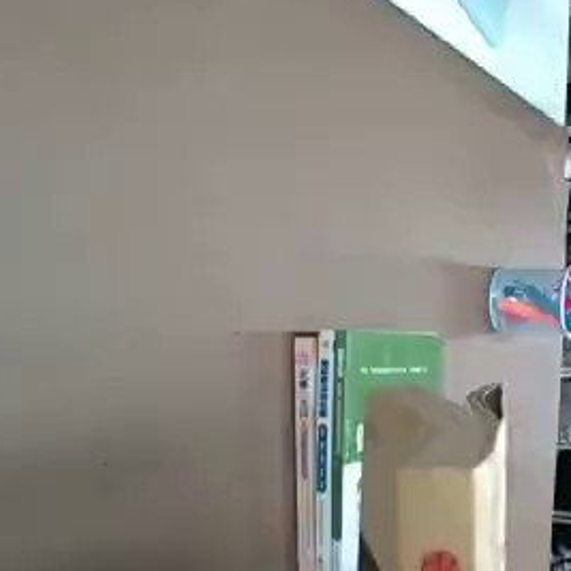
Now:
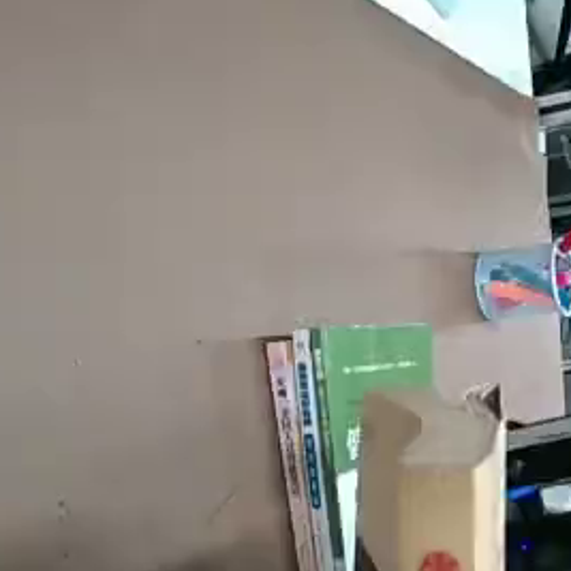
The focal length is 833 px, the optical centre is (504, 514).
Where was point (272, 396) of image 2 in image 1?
[294, 387]
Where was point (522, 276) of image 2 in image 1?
[533, 296]
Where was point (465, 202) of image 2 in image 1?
[489, 220]
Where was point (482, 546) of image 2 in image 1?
moved
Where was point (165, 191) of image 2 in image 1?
[223, 195]
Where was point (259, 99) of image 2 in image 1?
[315, 115]
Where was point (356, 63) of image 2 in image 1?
[405, 86]
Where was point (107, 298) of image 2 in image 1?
[163, 287]
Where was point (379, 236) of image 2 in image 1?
[406, 247]
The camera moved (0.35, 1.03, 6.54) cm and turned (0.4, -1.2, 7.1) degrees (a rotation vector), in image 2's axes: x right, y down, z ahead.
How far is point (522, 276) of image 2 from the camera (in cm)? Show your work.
In image 1: (533, 296)
Lens distortion: small
Without the rotation = (533, 296) rotated by (-0.4, 1.2, -7.1) degrees = (524, 299)
Disparity in y = 299 - 276 = 23 px
Pixels from centre = 299 - 514 = -215 px
Depth = (focal length × move down - pixels from centre × move ahead) / disparity = (833 × 1.03 - (-215) × 6.54) / 23 = (857.99 - (-1406.1)) / 23 = 2264.09 / 23 = 98.4 cm
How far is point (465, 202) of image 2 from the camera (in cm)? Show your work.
In image 1: (489, 220)
Lens distortion: small
Without the rotation = (489, 220) rotated by (-0.4, 1.2, -7.1) degrees = (471, 230)
Disparity in y = 230 - 202 = 28 px
Pixels from centre = 230 - 514 = -284 px
Depth = (focal length × move down - pixels from centre × move ahead) / disparity = (833 × 1.03 - (-284) × 6.54) / 28 = (857.99 - (-1857.36)) / 28 = 2715.35 / 28 = 97.0 cm
